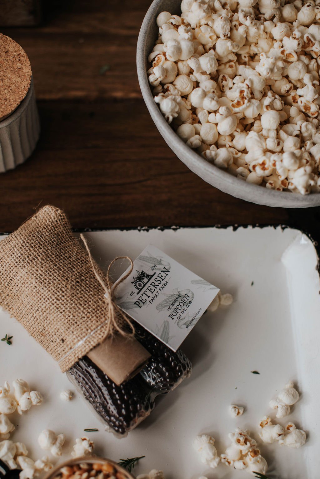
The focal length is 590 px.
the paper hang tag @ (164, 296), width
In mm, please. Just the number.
59
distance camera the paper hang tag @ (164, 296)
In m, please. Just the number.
0.476
